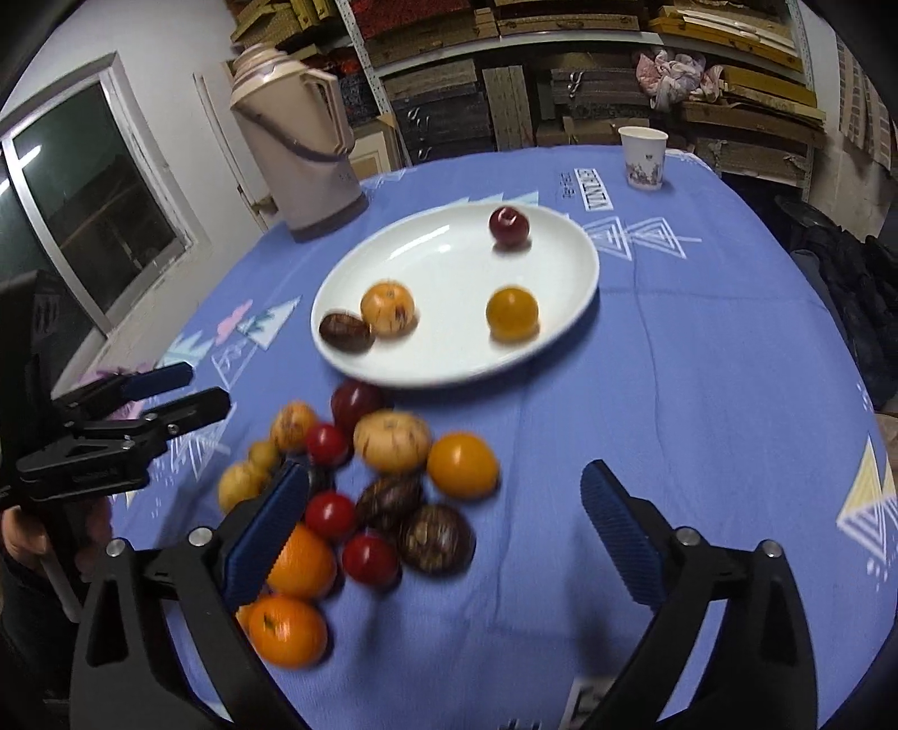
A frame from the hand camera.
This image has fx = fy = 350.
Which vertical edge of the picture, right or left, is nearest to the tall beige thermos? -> left
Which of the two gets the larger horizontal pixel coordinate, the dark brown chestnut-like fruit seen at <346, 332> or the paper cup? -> the paper cup
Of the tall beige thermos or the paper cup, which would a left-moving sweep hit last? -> the tall beige thermos
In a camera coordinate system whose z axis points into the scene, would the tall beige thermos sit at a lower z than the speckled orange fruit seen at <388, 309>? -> no
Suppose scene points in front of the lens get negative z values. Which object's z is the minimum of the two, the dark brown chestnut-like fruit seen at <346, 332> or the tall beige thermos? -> the tall beige thermos
